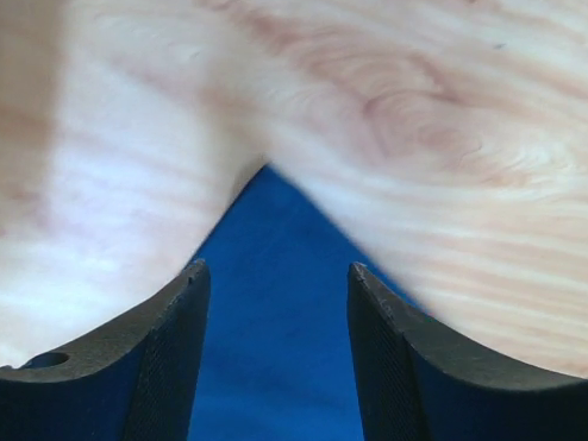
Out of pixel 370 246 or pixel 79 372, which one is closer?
pixel 79 372

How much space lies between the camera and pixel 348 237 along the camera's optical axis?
23.3cm

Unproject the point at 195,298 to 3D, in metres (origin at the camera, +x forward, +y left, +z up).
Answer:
(0.123, 0.026, -0.021)

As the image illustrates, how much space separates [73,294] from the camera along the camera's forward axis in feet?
0.717

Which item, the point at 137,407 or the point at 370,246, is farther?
the point at 370,246

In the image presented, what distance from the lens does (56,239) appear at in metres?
0.209

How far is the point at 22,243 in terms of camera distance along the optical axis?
20.7cm

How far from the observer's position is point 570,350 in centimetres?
28.0

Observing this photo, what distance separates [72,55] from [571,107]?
0.234 meters

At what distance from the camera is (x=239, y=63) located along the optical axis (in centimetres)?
19.8

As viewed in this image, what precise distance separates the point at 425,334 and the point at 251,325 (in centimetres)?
16.0

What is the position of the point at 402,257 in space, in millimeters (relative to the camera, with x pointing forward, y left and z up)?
(241, -56, -19)

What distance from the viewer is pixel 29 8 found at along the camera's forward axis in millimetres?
178

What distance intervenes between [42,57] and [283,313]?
16.1 centimetres

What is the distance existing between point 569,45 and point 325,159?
0.421ft

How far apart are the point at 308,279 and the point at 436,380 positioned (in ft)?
0.560

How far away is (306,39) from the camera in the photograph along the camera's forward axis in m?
0.200

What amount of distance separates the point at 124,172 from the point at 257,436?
16.3 centimetres

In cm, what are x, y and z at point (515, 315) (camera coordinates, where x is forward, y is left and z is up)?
(26.5, -12.5, -5.4)

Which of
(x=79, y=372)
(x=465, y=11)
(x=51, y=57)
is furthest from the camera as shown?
(x=465, y=11)

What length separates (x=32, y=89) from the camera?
188mm

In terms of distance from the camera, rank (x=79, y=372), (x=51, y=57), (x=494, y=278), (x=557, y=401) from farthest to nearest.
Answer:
(x=494, y=278)
(x=51, y=57)
(x=79, y=372)
(x=557, y=401)

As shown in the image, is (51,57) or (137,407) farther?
(51,57)
